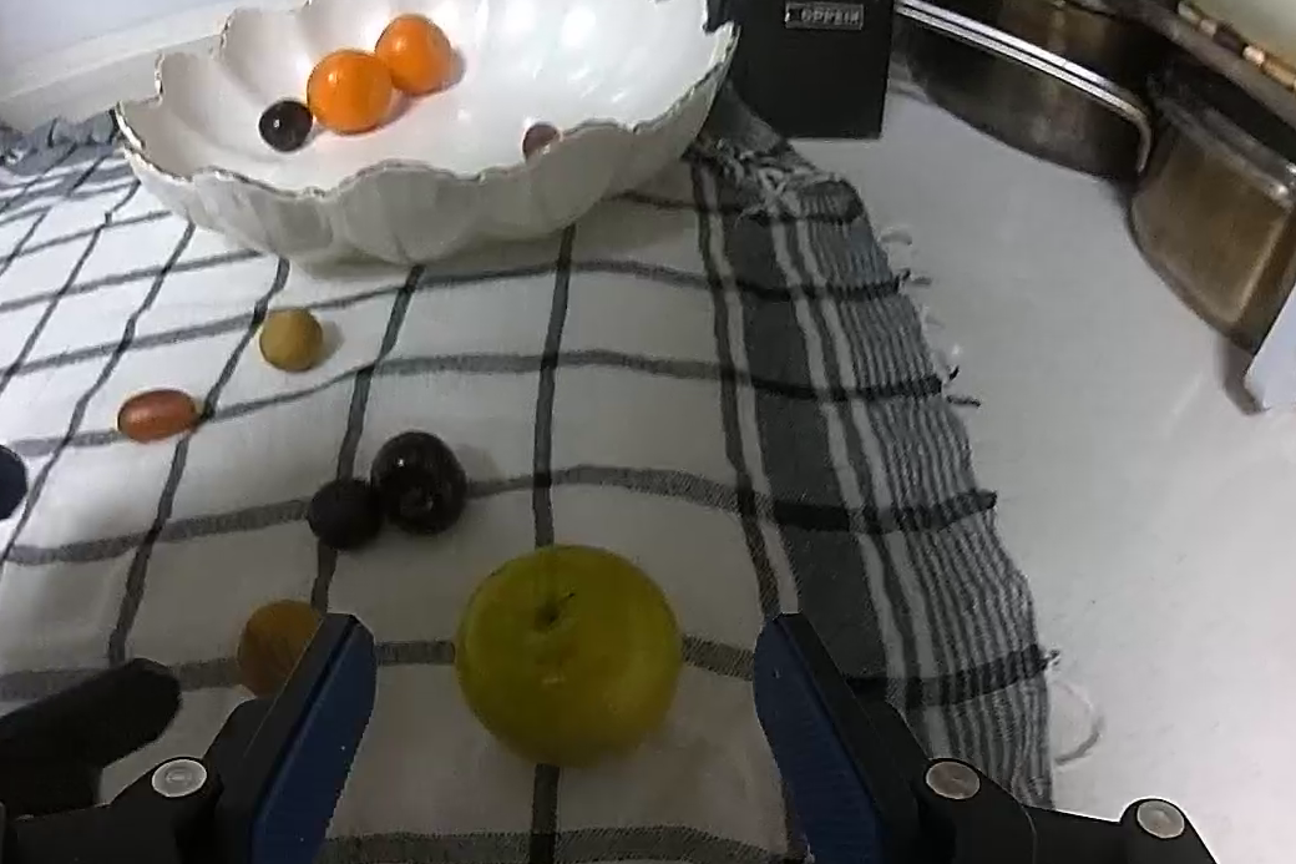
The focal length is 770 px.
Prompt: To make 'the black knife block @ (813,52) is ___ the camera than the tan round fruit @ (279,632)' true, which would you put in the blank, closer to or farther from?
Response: farther from

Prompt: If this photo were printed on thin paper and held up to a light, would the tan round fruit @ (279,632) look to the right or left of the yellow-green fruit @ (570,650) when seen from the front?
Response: left

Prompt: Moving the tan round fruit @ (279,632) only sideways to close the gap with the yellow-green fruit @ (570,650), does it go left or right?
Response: right

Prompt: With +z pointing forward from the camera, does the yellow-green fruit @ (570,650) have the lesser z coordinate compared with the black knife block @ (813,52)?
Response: yes

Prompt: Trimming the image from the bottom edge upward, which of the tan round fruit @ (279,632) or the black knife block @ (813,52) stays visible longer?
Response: the black knife block

